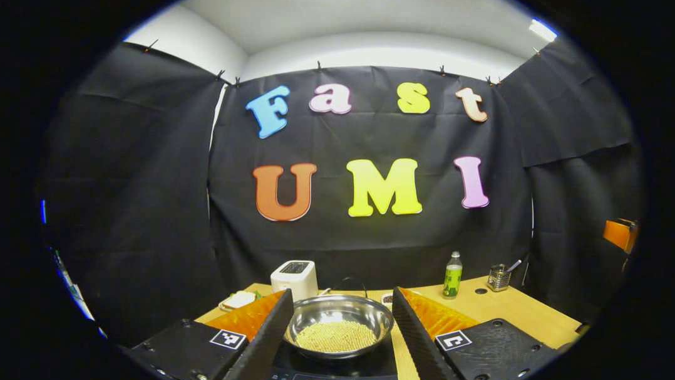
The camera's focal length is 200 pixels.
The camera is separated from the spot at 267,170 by 1010 mm.
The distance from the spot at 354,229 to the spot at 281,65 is 1430 mm.
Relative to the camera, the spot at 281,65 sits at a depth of 1215 mm.
